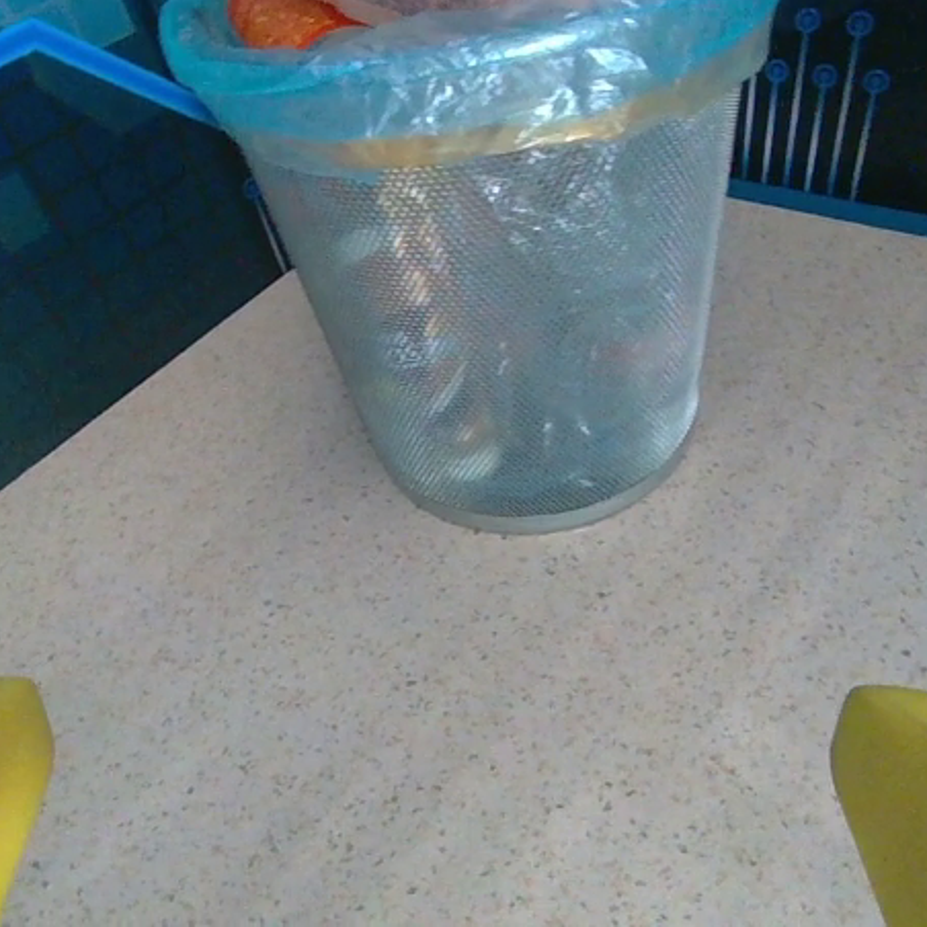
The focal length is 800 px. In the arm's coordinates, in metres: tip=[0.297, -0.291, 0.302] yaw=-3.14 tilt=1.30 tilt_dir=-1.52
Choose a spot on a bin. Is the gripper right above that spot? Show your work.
Bin: at (495, 183)
Spot straight below the gripper: below the picture
Gap right in the picture ≈ 0.011 m
Gap up in the picture ≈ 0.238 m
Picture right, in the arm's axes = (cos(yaw), sin(yaw)) = (cos(-3.14), sin(-3.14)) = (-1.000, -0.002)
Picture up, in the arm's axes = (-sin(yaw), cos(yaw)) = (0.002, -1.000)
Move = gap right × picture right + gap up × picture up = 0.011 × (-1.000, -0.002) + 0.238 × (0.002, -1.000) = (-0.011, -0.238) m
Target = tip + move = (0.297, -0.291) + (-0.011, -0.238) = (0.286, -0.529) m
Length of the move = √((-0.011)² + (-0.238)²) = 0.238 m
Lined up (within 0.02 m)? 0.238 ≥ 0.02, so no
